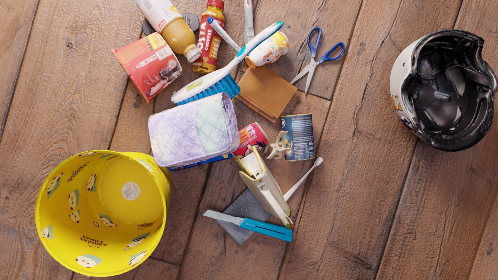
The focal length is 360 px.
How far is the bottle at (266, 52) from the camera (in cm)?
85.3
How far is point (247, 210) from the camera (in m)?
0.893
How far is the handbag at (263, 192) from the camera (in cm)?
80.4
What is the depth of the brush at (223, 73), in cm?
81.5
